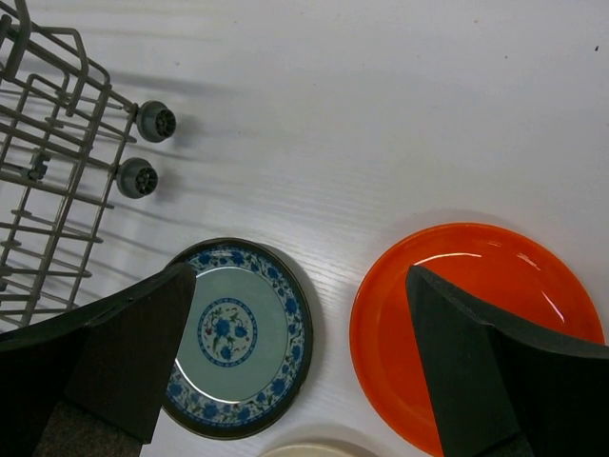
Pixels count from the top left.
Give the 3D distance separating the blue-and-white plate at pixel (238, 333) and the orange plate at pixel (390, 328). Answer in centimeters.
approximately 12 cm
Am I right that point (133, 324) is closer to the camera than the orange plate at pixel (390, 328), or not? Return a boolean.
true
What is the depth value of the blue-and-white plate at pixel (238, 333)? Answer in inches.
approximately 12 in
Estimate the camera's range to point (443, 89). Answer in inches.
approximately 11 in
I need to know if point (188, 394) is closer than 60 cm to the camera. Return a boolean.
true
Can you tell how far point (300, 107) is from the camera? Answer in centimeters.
approximately 32 cm
